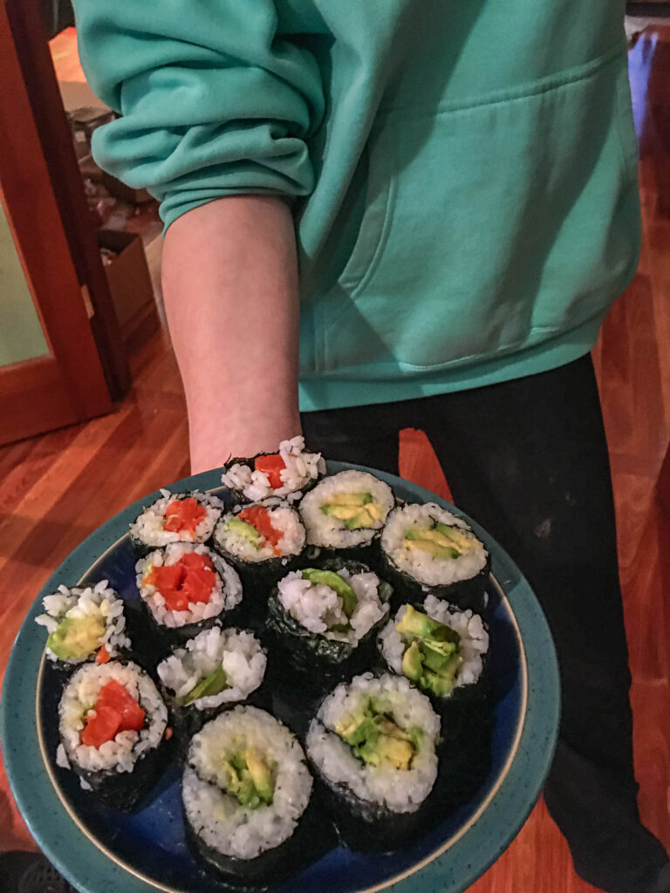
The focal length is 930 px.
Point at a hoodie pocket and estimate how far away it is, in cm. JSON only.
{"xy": [488, 227], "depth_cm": 62.7}
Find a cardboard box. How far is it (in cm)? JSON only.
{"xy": [126, 275], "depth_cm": 160.2}
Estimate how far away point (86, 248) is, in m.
1.32
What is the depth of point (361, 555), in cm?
61.8
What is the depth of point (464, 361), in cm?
69.1
